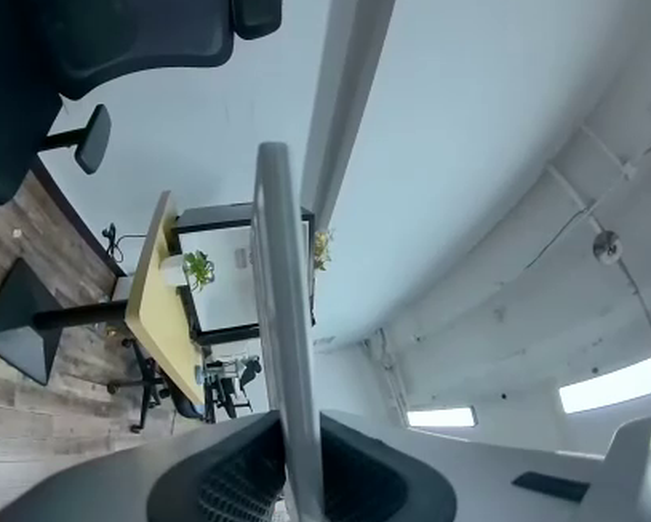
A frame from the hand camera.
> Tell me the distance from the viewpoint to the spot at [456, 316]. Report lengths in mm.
2319mm
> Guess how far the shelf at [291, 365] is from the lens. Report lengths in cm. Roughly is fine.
7cm
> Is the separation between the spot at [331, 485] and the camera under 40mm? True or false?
False
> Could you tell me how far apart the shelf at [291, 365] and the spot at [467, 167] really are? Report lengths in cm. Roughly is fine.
156cm
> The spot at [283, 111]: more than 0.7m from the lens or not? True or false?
True
